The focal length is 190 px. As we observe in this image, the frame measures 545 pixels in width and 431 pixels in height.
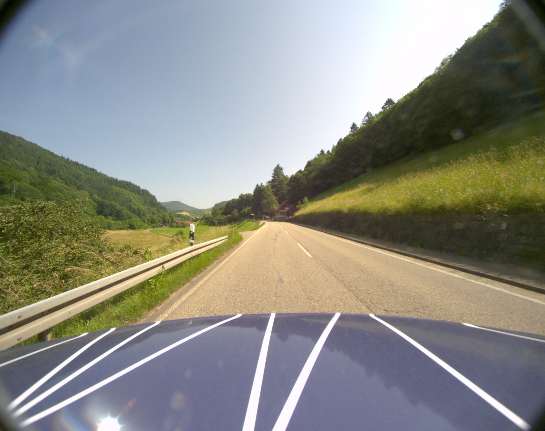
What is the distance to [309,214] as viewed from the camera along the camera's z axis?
37913 millimetres

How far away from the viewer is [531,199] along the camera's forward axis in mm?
5260

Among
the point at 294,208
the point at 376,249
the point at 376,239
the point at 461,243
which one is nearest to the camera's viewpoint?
the point at 461,243

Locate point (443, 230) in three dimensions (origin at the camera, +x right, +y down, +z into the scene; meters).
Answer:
(6.91, 0.50, 7.80)

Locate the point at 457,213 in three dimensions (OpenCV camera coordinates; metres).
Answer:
(7.02, -0.15, 7.31)

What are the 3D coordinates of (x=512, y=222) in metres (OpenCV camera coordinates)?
(6.97, 0.14, 5.57)

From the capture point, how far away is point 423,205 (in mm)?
9218

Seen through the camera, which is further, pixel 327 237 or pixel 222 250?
pixel 327 237

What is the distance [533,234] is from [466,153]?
2500cm

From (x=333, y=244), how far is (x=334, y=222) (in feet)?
33.3

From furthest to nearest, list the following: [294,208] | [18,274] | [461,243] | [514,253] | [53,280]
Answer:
1. [294,208]
2. [461,243]
3. [514,253]
4. [53,280]
5. [18,274]

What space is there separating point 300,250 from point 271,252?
1466mm

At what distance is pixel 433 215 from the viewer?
8.31 meters

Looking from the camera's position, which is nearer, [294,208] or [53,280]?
[53,280]

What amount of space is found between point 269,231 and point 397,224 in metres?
13.5

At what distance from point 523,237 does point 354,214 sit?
11.4m

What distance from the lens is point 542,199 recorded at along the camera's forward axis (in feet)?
16.8

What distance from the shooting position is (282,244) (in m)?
11.6

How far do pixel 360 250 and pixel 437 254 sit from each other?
2915mm

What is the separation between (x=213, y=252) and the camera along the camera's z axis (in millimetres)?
7313

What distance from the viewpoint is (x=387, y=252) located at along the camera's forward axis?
8.72m

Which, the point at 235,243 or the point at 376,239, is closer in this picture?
the point at 235,243

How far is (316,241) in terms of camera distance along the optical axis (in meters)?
13.2
